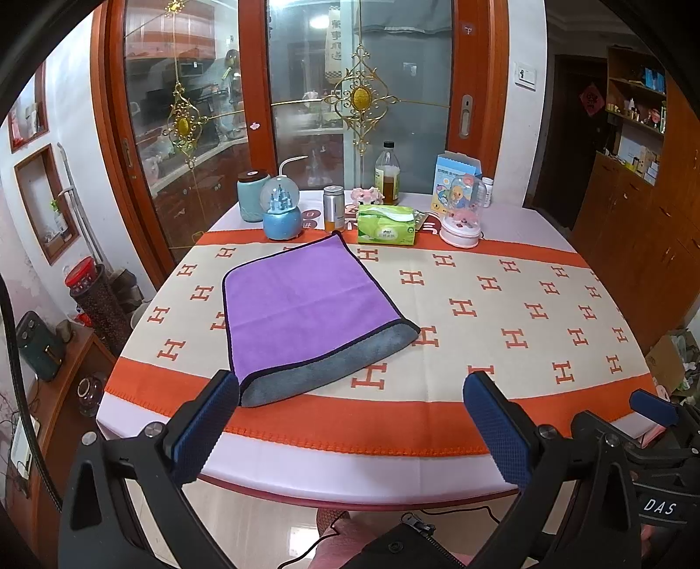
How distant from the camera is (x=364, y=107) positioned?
28.38 inches

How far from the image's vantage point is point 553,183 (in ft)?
7.69

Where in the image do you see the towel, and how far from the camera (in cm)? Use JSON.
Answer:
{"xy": [306, 306], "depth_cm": 47.5}

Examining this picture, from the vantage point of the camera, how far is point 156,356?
0.39 meters

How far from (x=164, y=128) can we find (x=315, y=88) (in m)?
0.67

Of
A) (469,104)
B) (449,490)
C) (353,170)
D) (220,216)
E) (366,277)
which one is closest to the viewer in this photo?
(449,490)

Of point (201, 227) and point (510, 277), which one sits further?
point (201, 227)

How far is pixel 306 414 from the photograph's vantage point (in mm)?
333

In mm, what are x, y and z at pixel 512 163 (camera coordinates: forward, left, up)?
(762, -597, 487)

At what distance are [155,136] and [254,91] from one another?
0.54 metres

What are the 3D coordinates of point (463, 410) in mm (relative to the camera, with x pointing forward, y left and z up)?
(328, -161, -159)

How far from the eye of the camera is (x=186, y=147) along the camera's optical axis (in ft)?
2.73

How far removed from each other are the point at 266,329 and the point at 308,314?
78mm

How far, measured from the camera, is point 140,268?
1.20m

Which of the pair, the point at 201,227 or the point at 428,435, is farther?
the point at 201,227

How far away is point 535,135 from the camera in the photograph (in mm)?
670

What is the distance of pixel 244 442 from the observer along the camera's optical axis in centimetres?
29.8

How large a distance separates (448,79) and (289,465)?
1.07m
